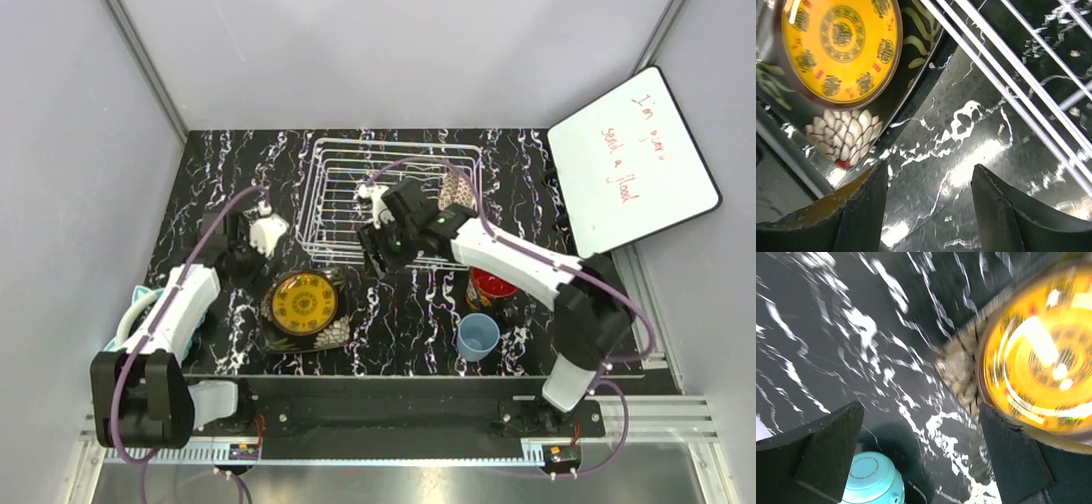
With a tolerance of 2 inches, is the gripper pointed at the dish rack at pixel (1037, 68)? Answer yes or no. no
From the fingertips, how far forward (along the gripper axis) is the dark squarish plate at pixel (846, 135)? ~4.2 inches
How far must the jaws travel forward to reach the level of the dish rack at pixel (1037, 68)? ~4.4 inches
